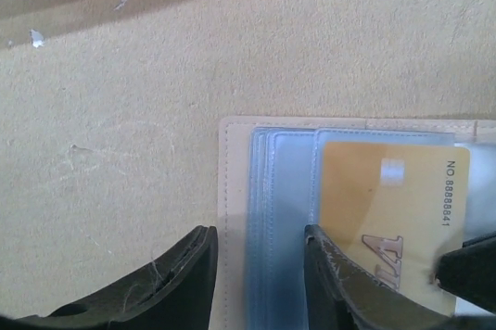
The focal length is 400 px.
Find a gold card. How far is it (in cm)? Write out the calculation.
Location: (392, 184)
Edge pixels: (318, 221), (463, 231)
Size in the image = √((463 − 318)² + (231 − 221)²) = 145 px
Real size ≈ 5.6 cm
Depth = focal length × real size ÷ size in the image = 400 × 5.6 ÷ 145 = 15.4 cm
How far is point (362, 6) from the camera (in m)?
0.158
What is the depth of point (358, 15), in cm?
15.8
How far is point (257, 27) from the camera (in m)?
0.158
